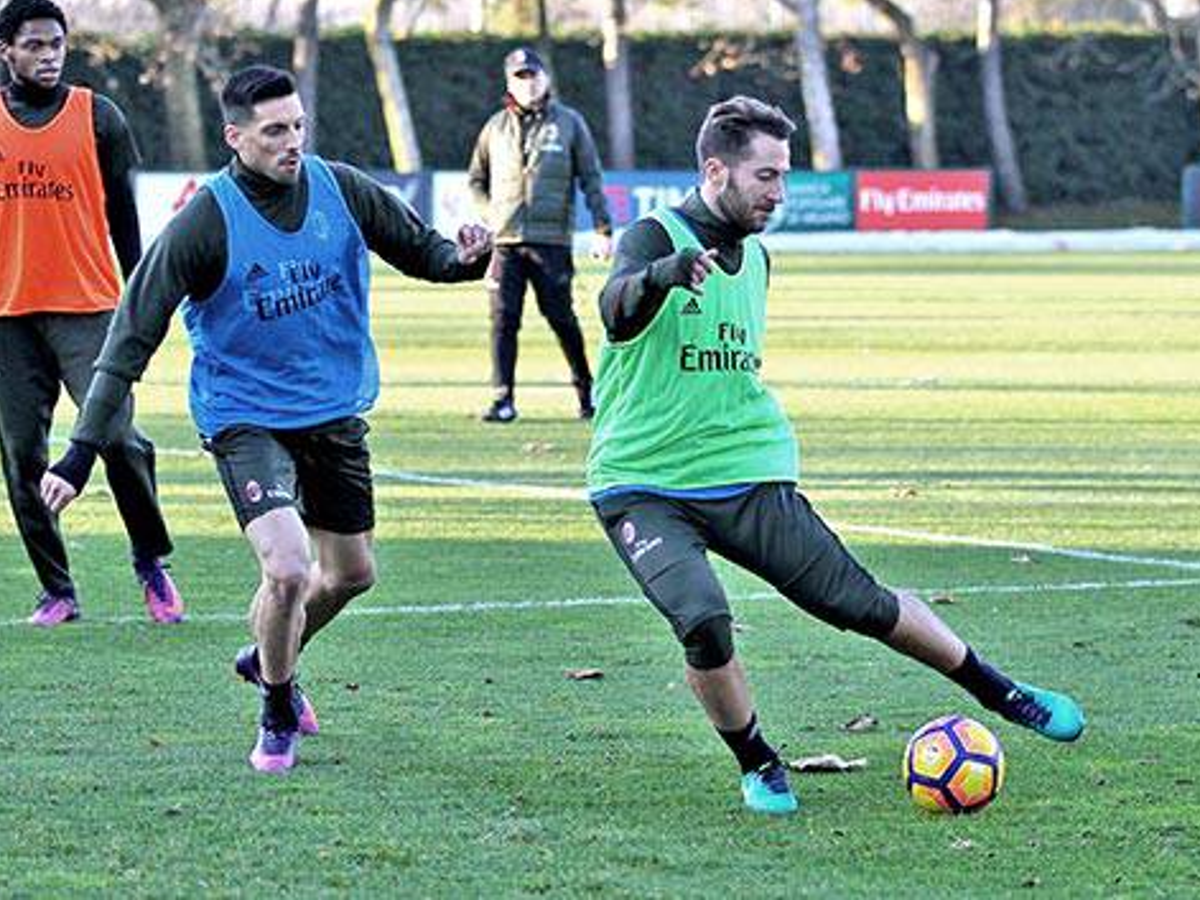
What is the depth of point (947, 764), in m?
7.477
